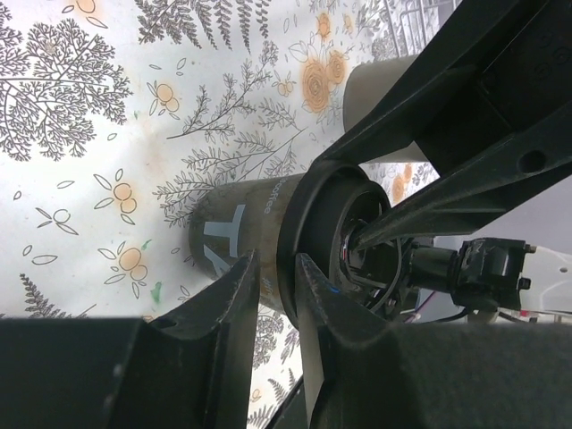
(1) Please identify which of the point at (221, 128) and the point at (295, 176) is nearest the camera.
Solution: The point at (295, 176).
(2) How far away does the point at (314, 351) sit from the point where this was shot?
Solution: 0.078 metres.
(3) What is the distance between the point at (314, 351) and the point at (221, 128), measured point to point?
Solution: 0.183 metres.
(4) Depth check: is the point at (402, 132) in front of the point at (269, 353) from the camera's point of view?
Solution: Yes.
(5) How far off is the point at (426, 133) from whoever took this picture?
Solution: 0.204 metres.
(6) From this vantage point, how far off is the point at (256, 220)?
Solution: 0.166 metres.
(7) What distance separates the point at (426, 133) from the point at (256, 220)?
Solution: 0.116 metres.
